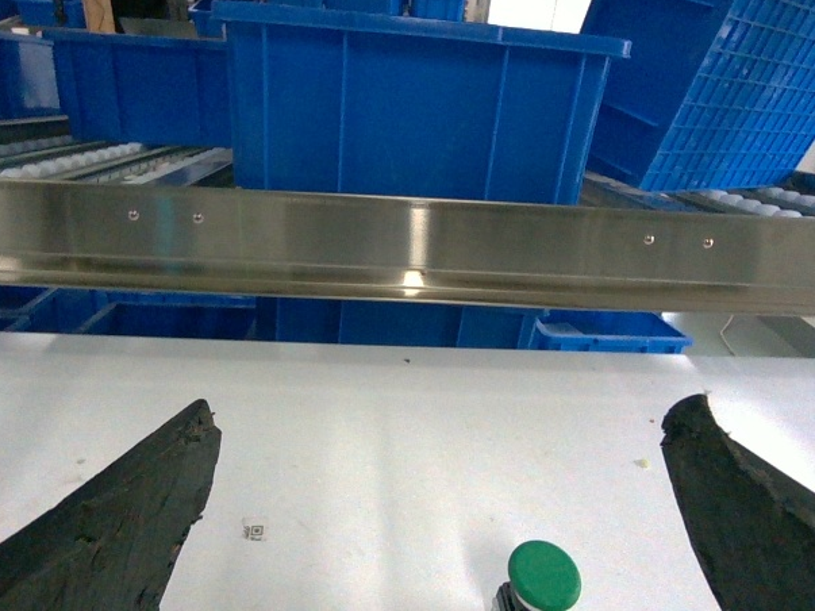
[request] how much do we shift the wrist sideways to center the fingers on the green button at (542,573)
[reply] Best guess: 6.8 cm to the right.
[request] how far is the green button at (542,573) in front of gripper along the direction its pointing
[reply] I'd say 9.6 cm.
